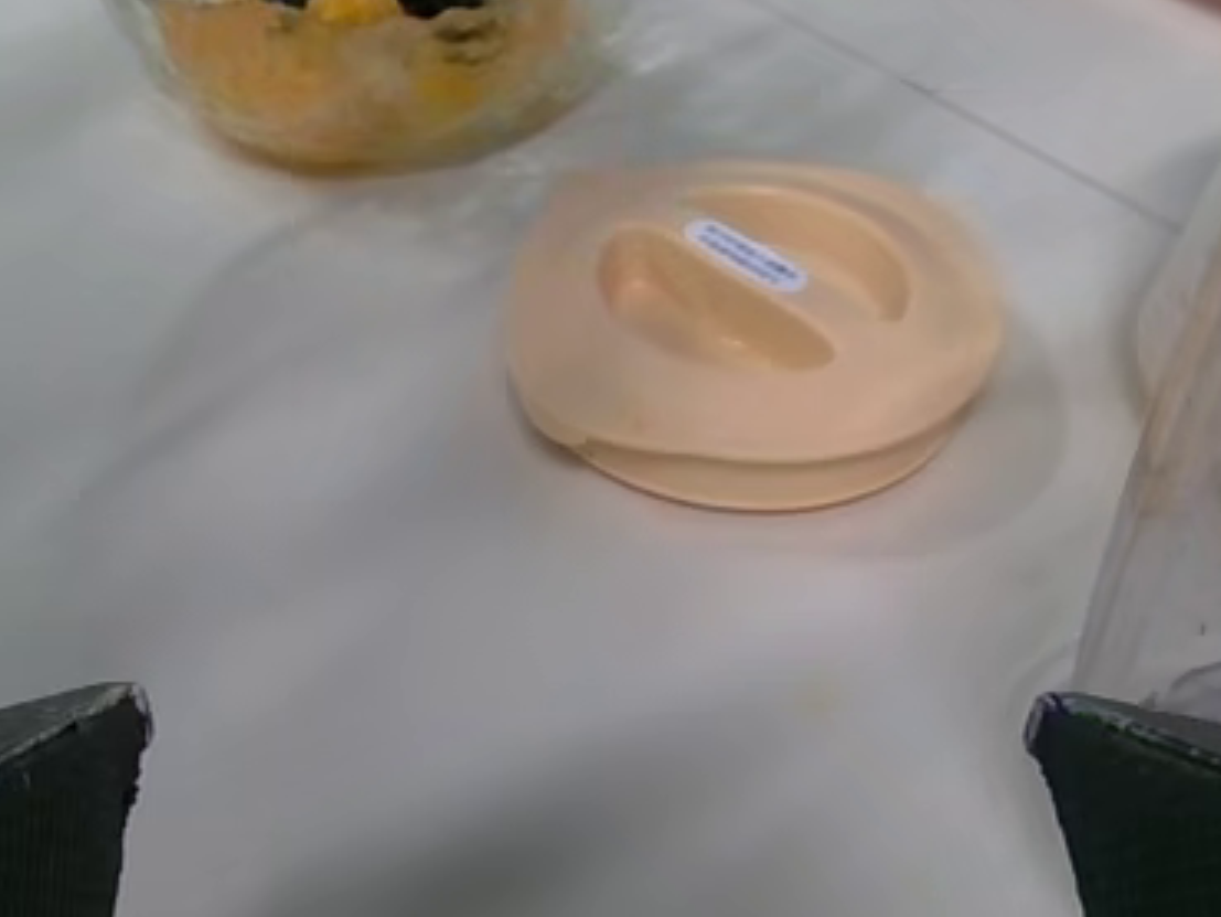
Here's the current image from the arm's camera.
Q1. In this image, is the peach-coloured lid narrower than 30 centimeters? (yes/no)
A1. Yes

